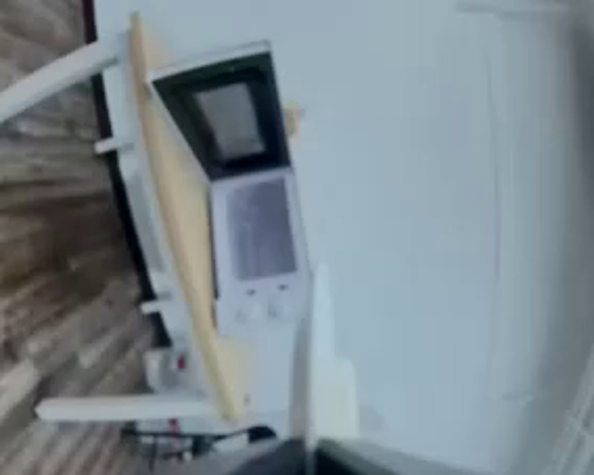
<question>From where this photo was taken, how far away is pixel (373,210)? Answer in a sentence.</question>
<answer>Its depth is about 158 centimeters.</answer>
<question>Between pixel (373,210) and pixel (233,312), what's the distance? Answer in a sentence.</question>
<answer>They're about 107 centimeters apart.</answer>
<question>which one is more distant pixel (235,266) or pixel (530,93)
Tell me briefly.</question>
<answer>Farther: pixel (530,93)</answer>
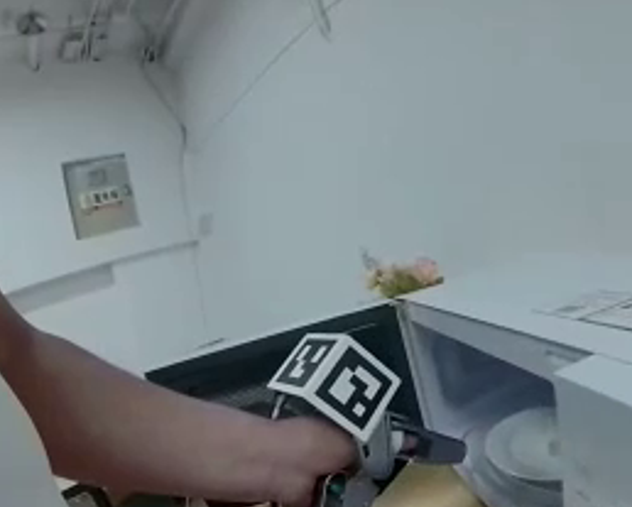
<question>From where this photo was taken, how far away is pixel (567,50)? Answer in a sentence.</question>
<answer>Its depth is about 79 centimeters.</answer>
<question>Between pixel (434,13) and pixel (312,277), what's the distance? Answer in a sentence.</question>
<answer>They're about 119 centimeters apart.</answer>
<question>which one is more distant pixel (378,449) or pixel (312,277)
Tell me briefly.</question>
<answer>Farther: pixel (312,277)</answer>
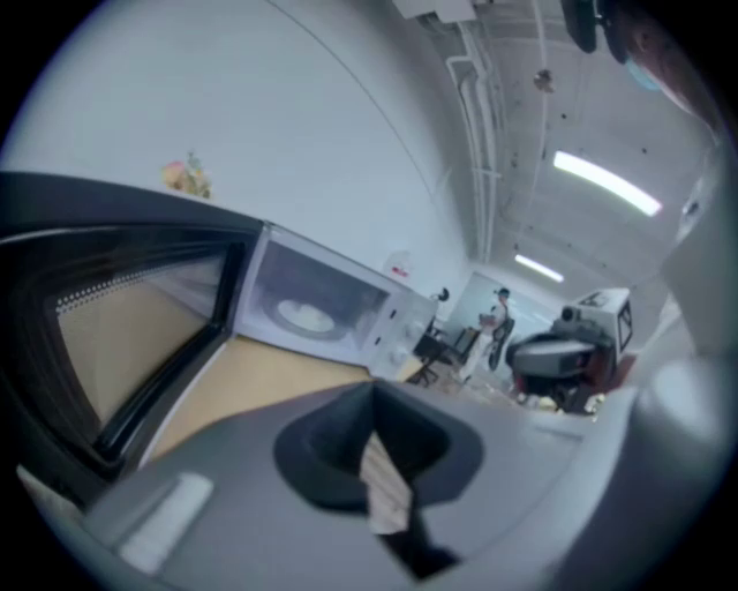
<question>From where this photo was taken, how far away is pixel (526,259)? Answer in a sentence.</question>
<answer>Its depth is about 307 centimeters.</answer>
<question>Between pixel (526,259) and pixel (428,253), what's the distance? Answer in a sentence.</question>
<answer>They're about 276 centimeters apart.</answer>
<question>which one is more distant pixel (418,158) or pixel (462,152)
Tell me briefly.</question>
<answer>Farther: pixel (462,152)</answer>
